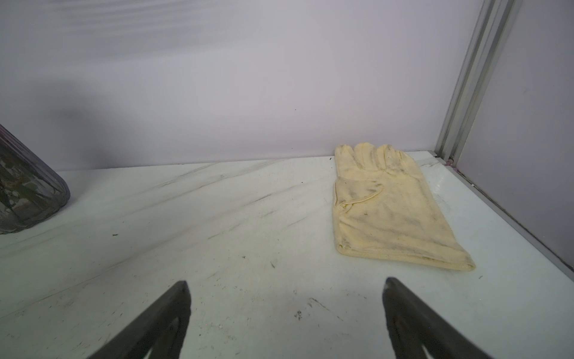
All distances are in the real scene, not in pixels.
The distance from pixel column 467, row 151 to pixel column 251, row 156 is 430 millimeters.
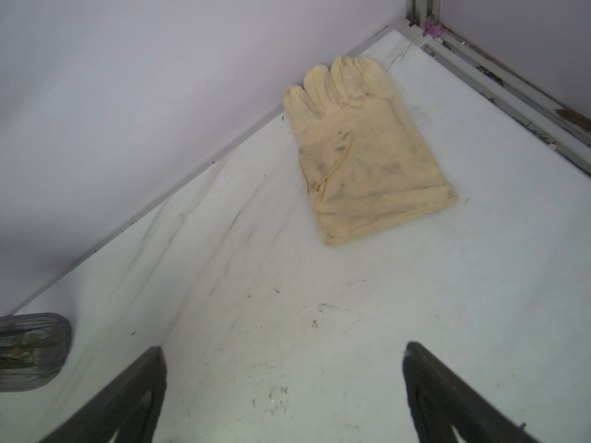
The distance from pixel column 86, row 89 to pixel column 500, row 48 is 503 millimeters.
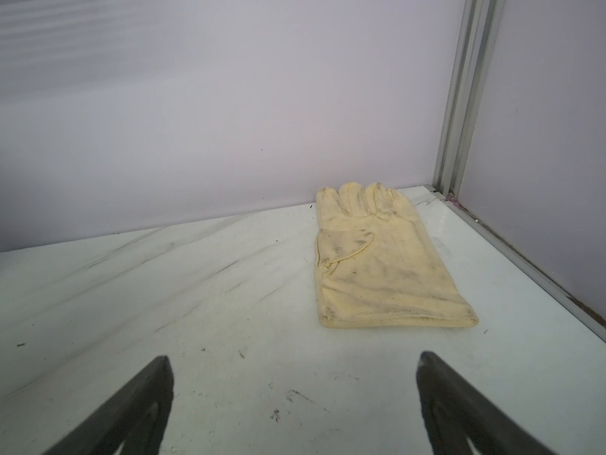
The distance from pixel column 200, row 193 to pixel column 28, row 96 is 243 millimeters.
